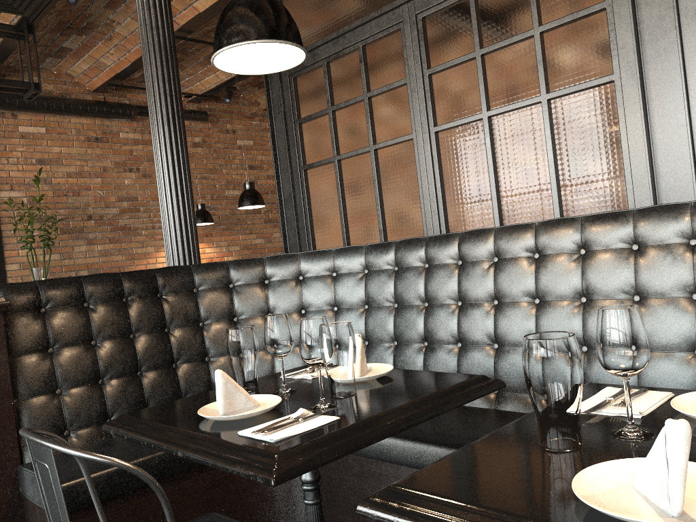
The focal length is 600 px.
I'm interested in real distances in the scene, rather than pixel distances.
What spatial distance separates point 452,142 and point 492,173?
302 millimetres

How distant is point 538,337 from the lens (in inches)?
46.0

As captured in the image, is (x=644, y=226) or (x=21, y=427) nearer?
(x=644, y=226)

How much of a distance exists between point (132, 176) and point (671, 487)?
754 centimetres

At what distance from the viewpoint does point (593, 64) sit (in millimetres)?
2550

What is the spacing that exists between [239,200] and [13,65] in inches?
115

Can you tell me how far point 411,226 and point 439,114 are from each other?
2.03 feet

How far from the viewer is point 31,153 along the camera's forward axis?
22.1 ft

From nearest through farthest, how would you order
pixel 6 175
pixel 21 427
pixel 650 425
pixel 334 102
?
pixel 650 425 < pixel 21 427 < pixel 334 102 < pixel 6 175

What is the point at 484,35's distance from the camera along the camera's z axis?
2.91 metres

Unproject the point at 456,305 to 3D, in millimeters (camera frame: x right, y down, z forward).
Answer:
(461, 189, 2561)

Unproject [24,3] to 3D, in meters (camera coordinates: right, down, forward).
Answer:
(-2.16, -1.72, 4.02)

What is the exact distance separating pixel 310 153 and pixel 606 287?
227cm

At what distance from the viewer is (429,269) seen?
2681mm

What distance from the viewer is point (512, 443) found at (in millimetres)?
1168

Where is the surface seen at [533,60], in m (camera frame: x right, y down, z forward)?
(0.84, -0.91, 2.74)

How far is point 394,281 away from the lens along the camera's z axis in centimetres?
282

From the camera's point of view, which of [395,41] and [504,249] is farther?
[395,41]

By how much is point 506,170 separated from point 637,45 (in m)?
0.76

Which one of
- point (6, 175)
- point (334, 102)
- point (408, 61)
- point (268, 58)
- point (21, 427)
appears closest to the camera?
point (268, 58)

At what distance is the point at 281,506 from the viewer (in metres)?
2.56

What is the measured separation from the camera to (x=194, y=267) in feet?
10.00

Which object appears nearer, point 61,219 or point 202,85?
point 61,219
